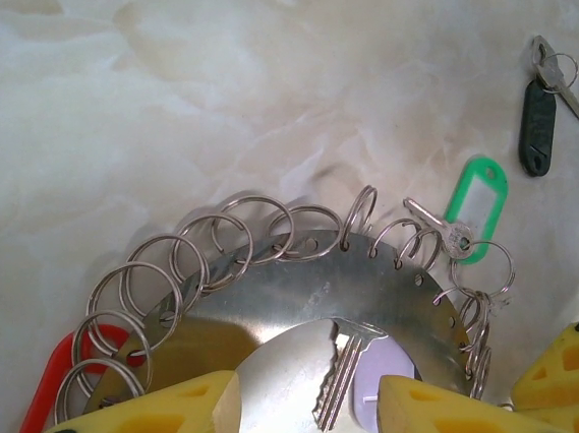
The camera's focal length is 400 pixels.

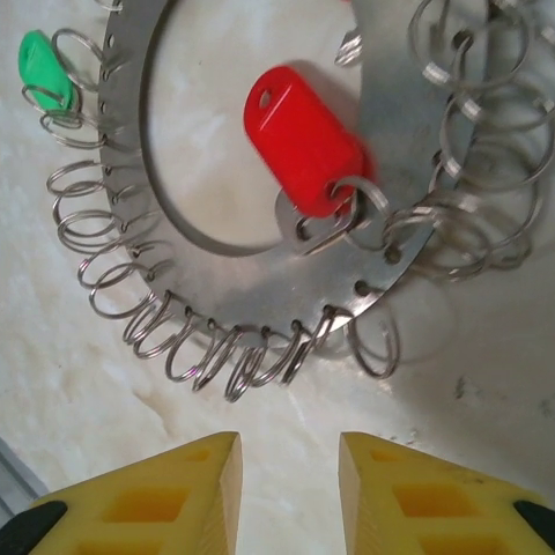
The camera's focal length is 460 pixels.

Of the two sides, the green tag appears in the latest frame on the left.
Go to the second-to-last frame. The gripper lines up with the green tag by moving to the right.
